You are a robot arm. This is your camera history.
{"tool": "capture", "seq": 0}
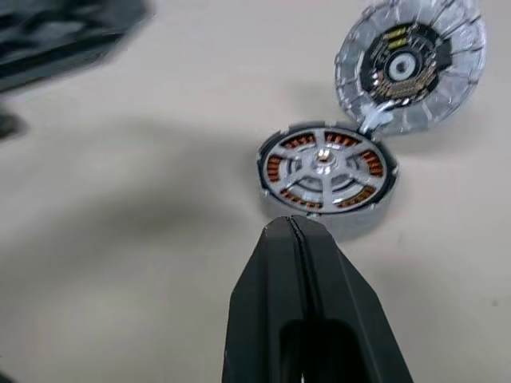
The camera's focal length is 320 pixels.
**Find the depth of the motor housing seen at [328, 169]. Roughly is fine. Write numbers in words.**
Twenty centimetres

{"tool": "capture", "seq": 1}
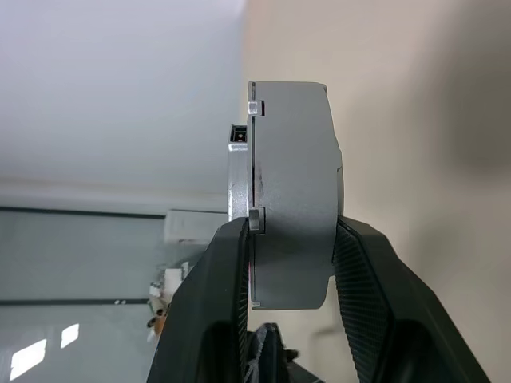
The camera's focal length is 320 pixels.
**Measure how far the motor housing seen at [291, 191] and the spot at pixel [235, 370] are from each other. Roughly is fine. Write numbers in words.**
Five centimetres

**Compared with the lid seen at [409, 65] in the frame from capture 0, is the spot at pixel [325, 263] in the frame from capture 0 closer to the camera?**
Yes

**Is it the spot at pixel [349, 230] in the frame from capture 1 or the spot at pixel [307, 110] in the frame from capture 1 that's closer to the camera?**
The spot at pixel [349, 230] in the frame from capture 1

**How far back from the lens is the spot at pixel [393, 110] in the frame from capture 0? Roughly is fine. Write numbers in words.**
Twenty-two centimetres

